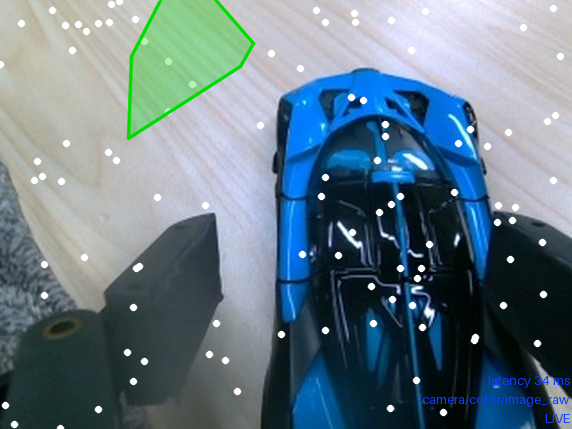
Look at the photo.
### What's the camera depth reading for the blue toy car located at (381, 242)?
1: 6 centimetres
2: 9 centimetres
2: 9 centimetres

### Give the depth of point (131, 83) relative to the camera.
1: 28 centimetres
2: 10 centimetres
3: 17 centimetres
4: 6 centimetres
3: 17 centimetres

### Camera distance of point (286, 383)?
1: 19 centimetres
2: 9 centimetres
2: 9 centimetres

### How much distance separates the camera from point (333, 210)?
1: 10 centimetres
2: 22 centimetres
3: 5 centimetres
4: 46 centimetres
1: 10 centimetres

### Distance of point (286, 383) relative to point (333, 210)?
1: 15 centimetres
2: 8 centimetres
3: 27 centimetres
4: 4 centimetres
4: 4 centimetres

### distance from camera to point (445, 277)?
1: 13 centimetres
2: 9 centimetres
2: 9 centimetres

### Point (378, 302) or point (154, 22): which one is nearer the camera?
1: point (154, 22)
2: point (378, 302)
2: point (378, 302)

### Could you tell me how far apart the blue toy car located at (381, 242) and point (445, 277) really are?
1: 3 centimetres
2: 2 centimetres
2: 2 centimetres

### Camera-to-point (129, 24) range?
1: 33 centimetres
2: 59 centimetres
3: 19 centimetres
3: 19 centimetres

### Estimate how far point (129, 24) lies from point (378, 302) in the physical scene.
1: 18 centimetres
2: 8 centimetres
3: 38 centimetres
1: 18 centimetres

